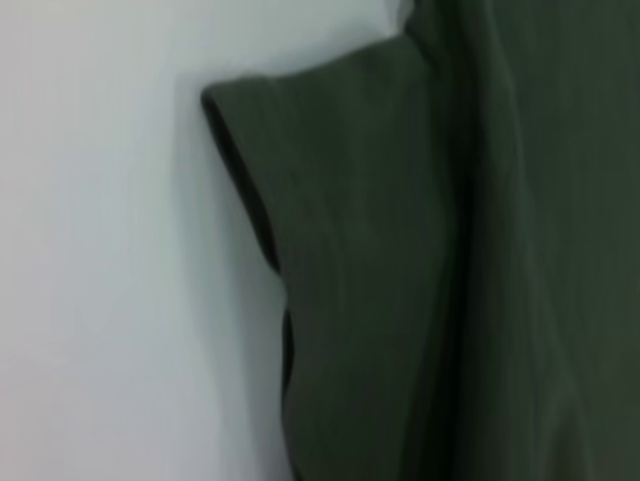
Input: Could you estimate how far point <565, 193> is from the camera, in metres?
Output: 0.291 metres
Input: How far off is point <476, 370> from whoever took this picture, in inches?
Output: 8.6 inches
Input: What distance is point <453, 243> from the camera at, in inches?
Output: 9.3 inches
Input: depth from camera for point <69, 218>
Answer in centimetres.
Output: 17.9 centimetres
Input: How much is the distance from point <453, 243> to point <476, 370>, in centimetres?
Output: 4.0 centimetres
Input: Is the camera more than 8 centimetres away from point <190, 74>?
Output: yes
